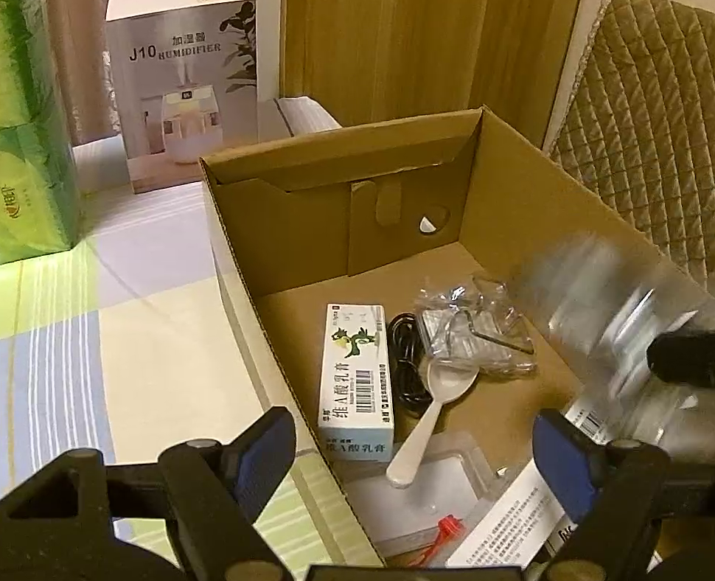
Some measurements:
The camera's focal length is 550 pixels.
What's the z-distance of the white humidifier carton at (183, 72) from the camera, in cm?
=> 44.3 cm.
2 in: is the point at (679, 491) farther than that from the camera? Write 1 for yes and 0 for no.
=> 1
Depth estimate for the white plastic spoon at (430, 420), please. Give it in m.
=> 0.325 m.
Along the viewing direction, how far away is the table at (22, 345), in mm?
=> 369 mm.
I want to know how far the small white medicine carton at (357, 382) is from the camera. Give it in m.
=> 0.303 m.
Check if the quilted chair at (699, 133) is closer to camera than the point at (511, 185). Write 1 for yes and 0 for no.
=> 0
